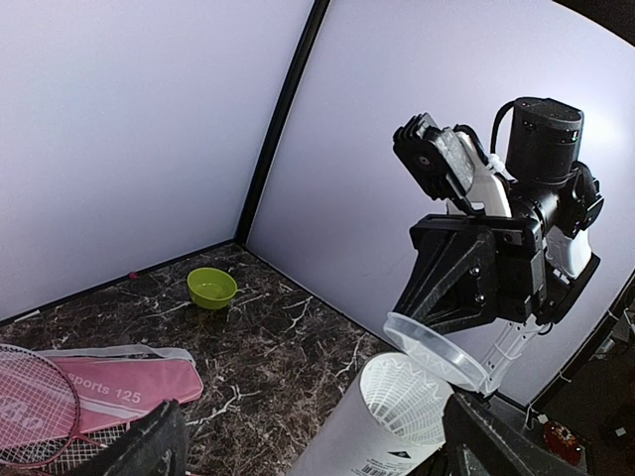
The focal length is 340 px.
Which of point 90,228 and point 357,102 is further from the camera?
point 357,102

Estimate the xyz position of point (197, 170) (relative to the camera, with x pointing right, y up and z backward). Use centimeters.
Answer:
(-26.9, 16.7, -78.4)

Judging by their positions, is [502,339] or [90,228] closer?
[502,339]

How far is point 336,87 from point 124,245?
650mm

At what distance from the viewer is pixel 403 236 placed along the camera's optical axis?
828mm

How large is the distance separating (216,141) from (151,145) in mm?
190

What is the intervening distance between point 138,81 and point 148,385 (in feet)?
1.746

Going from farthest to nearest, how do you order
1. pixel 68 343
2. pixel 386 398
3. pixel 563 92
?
pixel 563 92
pixel 68 343
pixel 386 398

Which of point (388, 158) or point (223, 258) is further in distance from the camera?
point (223, 258)

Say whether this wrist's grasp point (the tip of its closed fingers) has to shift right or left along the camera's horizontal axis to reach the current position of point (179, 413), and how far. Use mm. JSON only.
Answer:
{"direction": "left", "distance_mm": 42}

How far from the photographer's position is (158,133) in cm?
62.9

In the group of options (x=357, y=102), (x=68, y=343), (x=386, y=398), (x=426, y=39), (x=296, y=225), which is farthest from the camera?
(x=296, y=225)

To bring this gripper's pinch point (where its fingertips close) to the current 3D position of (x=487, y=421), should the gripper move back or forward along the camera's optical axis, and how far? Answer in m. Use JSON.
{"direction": "back", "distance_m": 0.023}

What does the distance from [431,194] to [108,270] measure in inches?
28.07

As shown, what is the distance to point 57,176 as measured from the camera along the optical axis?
476 millimetres

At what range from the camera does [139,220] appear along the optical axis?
27.51 inches

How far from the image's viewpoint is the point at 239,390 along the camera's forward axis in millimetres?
567

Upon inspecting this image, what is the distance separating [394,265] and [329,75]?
0.525 meters

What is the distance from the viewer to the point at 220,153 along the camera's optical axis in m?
0.825

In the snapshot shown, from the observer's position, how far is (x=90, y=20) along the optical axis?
380 millimetres

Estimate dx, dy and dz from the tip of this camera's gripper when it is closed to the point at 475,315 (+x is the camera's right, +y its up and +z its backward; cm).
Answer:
(10.7, 0.4, -11.0)

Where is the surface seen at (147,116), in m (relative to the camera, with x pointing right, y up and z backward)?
(-0.315, 0.239, -0.584)

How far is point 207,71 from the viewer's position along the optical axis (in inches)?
25.59

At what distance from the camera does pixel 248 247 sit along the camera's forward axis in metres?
1.101

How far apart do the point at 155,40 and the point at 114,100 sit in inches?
5.23

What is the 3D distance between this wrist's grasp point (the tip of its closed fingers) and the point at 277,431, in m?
0.507

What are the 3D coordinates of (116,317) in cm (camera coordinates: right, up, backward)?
(-38.6, -15.7, -59.6)
